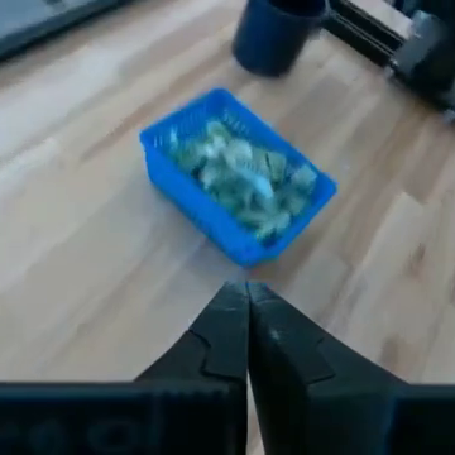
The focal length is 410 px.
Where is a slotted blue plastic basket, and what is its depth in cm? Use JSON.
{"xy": [215, 106], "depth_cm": 39.8}
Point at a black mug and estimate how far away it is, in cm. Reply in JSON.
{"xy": [279, 23], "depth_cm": 45.6}
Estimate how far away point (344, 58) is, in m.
0.58
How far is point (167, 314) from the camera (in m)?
0.33
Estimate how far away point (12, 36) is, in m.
0.42
